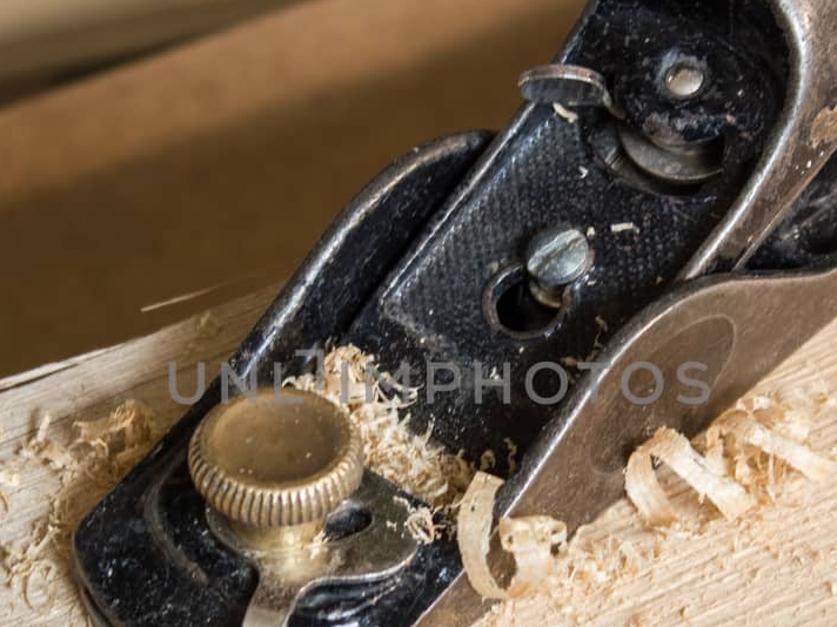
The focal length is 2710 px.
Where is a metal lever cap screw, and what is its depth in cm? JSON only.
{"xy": [275, 465], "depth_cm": 32.3}
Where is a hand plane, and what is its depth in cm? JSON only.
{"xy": [541, 299], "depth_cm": 36.3}
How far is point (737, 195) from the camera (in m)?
0.350
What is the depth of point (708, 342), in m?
0.349
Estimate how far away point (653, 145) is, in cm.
36.7
